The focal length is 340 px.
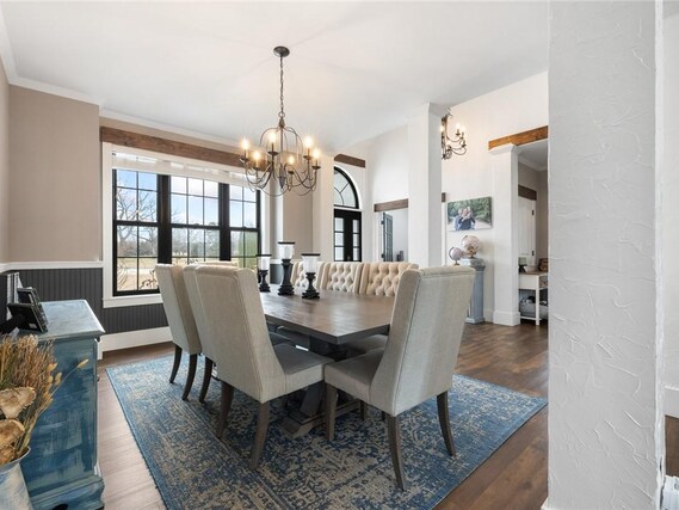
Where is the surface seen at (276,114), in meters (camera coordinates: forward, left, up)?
(3.87, 0.73, 1.60)

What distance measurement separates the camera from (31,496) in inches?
51.3

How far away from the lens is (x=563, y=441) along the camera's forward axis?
0.97m

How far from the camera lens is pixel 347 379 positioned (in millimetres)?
1753

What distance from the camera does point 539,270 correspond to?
604 cm

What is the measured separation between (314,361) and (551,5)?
5.76ft

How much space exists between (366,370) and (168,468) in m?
1.10

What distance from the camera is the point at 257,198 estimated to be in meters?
5.09

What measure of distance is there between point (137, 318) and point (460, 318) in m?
3.65

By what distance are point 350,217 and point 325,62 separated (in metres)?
4.29

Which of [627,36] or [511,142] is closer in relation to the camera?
[627,36]

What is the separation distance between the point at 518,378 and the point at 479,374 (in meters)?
0.31

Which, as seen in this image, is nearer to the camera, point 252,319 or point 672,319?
point 252,319

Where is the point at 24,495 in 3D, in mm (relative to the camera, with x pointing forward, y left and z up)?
(1181, 1129, -858)

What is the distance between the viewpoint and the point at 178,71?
9.50ft

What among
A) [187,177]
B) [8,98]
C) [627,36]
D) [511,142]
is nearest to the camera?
[627,36]

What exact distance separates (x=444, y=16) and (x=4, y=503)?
326cm

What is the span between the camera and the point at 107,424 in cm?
212

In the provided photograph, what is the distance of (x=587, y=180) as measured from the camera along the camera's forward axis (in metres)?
0.92

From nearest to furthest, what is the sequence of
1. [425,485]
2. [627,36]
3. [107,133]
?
[627,36] → [425,485] → [107,133]

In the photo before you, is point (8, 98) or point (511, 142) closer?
point (8, 98)

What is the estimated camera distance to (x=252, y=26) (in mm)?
2349

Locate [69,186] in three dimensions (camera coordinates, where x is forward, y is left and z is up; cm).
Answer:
(328, 267, 67)
